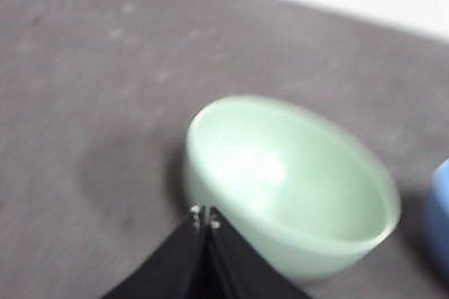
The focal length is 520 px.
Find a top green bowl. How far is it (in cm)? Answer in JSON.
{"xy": [309, 196], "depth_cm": 37.5}
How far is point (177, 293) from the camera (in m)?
0.088
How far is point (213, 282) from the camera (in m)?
0.105
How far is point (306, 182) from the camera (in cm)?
38.1
